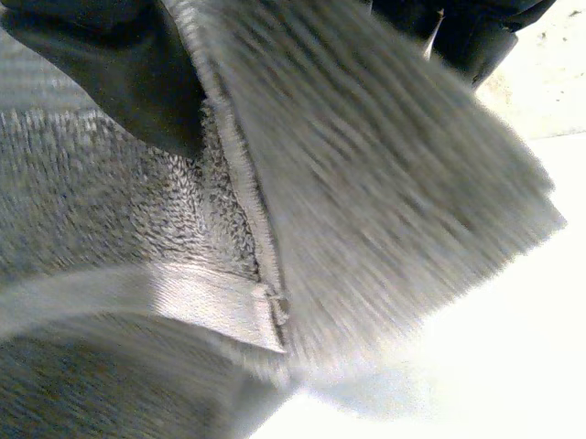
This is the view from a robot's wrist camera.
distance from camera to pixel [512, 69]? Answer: Approximately 0.558 metres.
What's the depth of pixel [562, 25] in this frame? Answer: Pixel [562, 25] sits about 0.503 metres away.
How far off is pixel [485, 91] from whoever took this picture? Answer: Its depth is about 0.592 metres.
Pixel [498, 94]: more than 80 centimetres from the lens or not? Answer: No
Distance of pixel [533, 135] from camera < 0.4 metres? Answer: No
